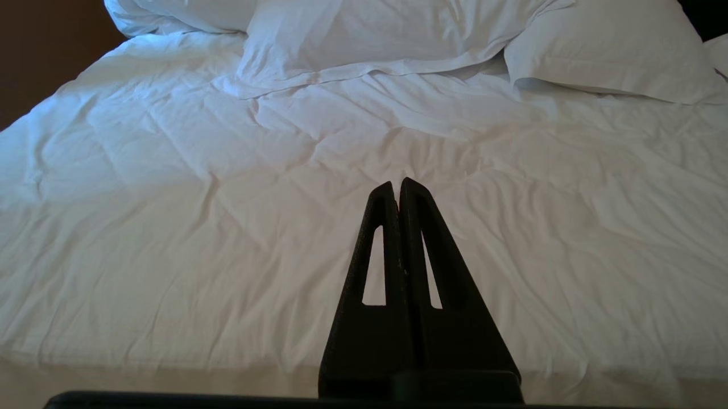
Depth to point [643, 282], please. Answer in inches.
17.5
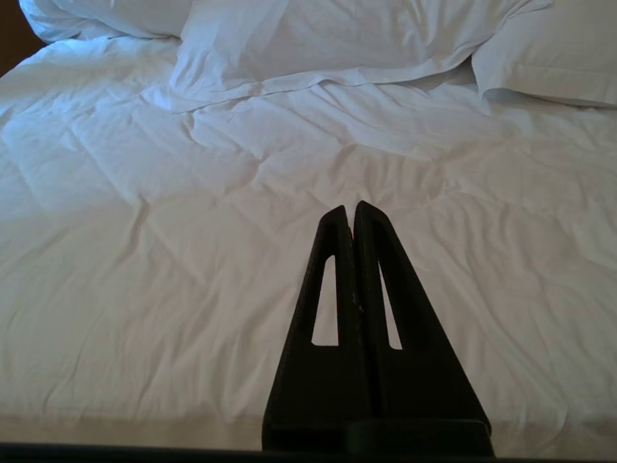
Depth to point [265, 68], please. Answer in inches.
34.0
